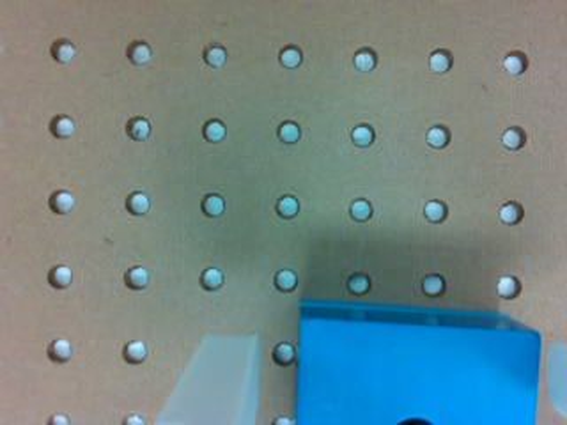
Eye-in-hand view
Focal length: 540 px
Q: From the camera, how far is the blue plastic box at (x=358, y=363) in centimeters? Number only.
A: 15.0
